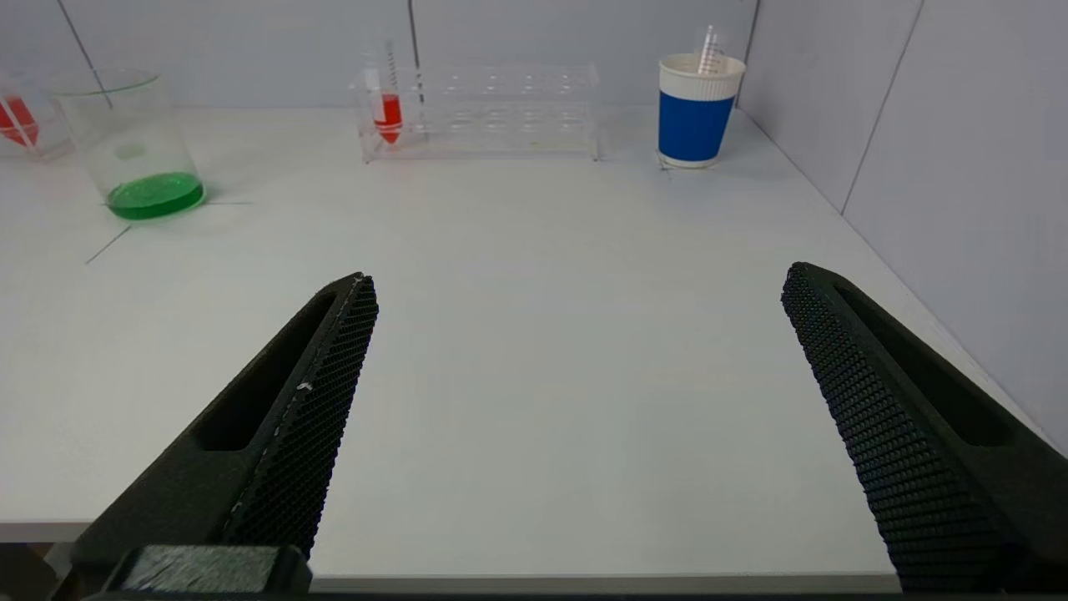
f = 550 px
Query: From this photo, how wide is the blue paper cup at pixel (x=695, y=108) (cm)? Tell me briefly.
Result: Something like 6.4 cm.
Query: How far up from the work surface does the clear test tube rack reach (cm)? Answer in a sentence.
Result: It's 4.1 cm tall.
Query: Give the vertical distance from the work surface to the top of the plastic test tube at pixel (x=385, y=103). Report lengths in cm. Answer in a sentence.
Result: Its top is 8.3 cm up.
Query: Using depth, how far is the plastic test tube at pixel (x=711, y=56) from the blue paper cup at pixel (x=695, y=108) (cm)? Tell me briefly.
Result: About 7.1 cm.
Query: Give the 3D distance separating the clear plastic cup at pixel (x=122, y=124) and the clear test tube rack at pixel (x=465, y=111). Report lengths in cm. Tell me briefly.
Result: Roughly 29.2 cm.
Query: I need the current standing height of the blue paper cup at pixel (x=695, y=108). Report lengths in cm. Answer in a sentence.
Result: It stands 9.0 cm high.
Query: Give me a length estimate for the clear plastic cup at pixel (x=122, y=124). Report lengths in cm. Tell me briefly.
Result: Approximately 12.6 cm.
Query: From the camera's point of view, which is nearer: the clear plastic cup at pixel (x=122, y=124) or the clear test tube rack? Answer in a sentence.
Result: I'd say the clear plastic cup.
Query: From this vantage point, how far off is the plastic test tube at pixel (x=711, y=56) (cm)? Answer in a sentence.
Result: Its depth is about 51.6 cm.
